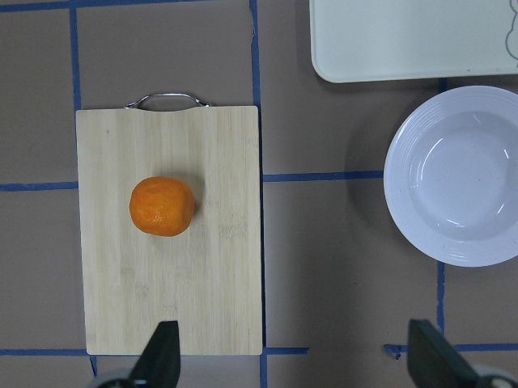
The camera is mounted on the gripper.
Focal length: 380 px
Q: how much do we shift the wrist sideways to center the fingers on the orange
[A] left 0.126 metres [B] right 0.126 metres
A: [A]
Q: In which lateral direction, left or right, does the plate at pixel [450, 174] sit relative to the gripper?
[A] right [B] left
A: [A]
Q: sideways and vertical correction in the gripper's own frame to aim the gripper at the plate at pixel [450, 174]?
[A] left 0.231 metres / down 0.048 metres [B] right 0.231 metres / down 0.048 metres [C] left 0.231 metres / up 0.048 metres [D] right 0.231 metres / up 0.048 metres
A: [D]
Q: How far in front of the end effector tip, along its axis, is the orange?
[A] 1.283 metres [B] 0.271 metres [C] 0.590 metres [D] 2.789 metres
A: [B]
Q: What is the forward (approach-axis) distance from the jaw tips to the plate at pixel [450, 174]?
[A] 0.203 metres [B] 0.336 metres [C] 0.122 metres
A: [B]
